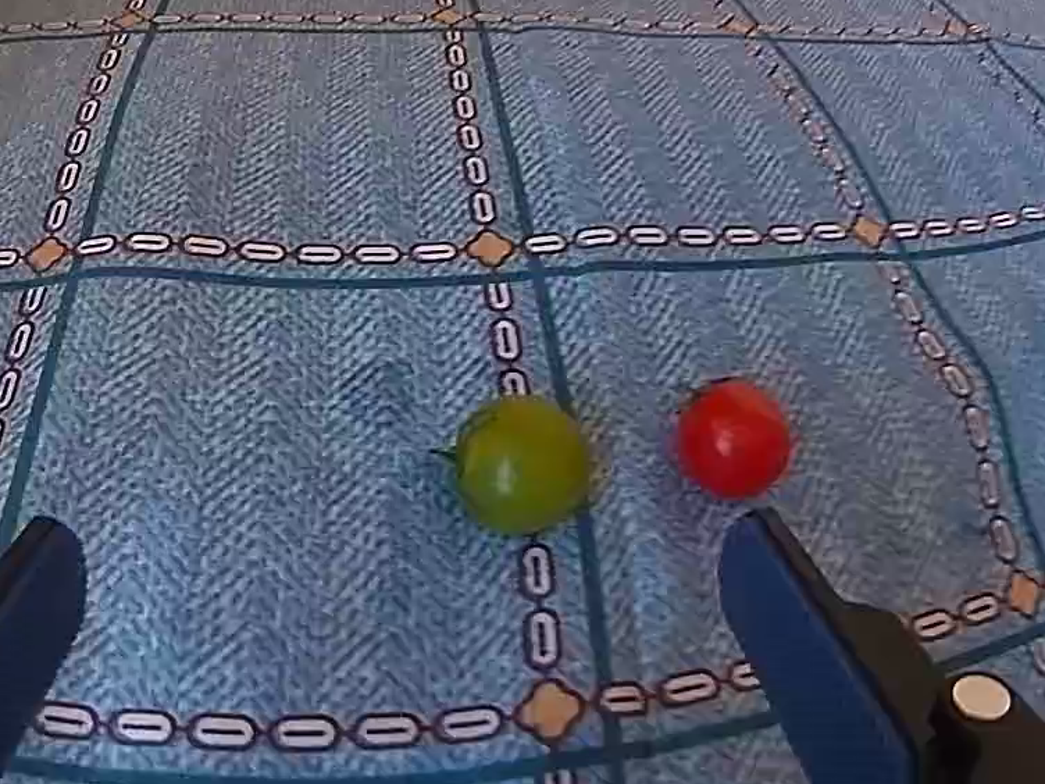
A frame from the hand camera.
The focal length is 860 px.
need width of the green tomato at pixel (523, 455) 2.8 cm
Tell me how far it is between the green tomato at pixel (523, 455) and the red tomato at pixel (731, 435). Best guess: 4.8 cm.
